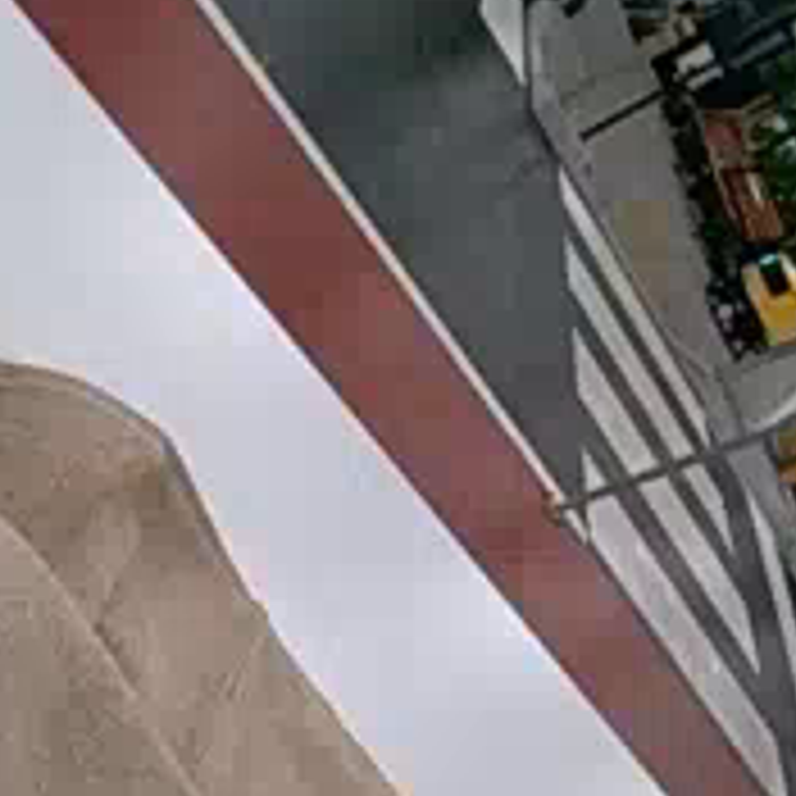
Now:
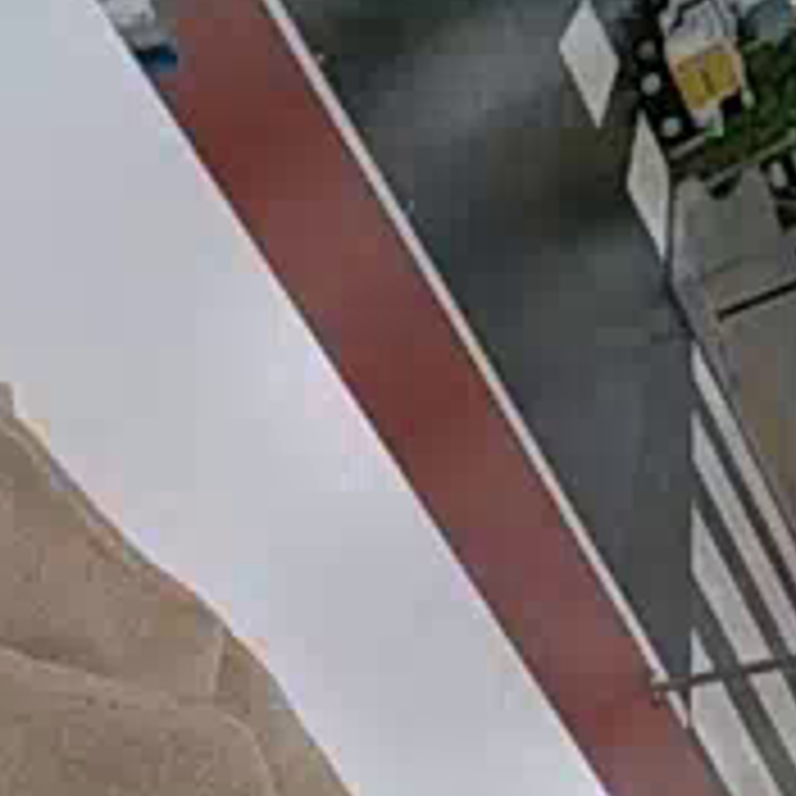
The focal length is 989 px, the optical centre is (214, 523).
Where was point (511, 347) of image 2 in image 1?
[383, 193]
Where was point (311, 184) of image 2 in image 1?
[161, 44]
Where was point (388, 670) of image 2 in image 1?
[297, 524]
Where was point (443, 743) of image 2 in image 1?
[356, 584]
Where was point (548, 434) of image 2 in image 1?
[428, 277]
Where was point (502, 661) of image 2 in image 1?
[403, 501]
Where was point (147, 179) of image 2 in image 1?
out of view
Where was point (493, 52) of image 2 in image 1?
out of view
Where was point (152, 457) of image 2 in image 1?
[41, 349]
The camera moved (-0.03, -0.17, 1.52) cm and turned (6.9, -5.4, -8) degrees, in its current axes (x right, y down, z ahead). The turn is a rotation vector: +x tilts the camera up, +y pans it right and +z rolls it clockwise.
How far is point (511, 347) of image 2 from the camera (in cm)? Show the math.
In image 1: (383, 193)
Lens distortion: small
With the camera's turn undone = (383, 193) rotated by (-6.9, 5.4, 8) degrees = (510, 347)
Shift in x = 510 - 511 = -1 px, too small to triangulate
Estimated depth ≈ 343.6 cm
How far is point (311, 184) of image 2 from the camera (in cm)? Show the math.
In image 1: (161, 44)
Lens distortion: small
With the camera's turn undone = (161, 44) rotated by (-6.9, 5.4, 8) degrees = (310, 186)
Shift in y = 186 - 184 = 2 px, too small to triangulate
Estimated depth ≈ 261.6 cm
